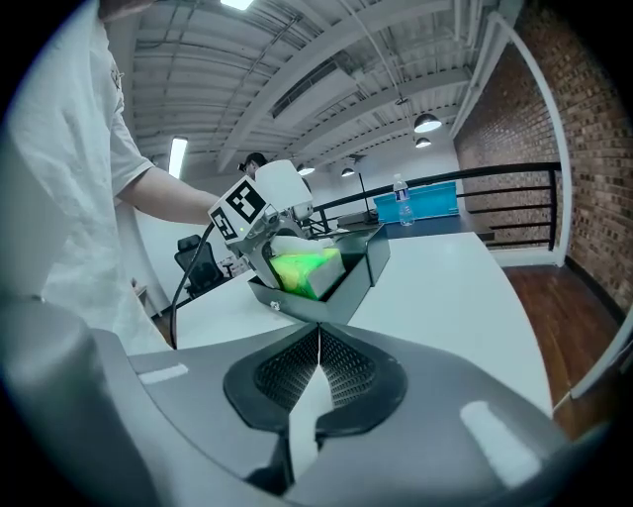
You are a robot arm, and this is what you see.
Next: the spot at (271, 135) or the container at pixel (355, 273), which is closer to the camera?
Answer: The container at pixel (355, 273).
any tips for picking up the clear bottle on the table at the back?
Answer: grip it gently around the middle and keep it upright
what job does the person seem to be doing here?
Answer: packing or unpacking a grey box
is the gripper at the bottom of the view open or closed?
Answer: it looks closed, with its tips together.
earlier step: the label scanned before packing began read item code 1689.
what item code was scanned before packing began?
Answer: the item code scanned was 1689.
